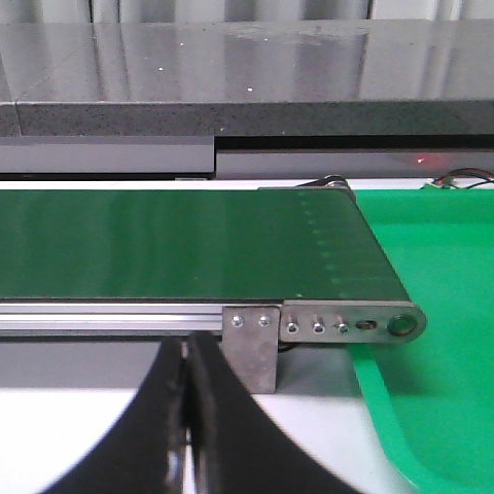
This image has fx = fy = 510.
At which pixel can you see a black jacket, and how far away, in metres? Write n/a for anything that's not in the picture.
n/a

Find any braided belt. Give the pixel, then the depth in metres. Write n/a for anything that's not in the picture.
n/a

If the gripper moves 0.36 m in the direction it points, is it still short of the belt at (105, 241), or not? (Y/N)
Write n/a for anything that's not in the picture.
N

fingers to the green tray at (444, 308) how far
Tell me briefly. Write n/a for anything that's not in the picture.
Approximately 0.335 m.

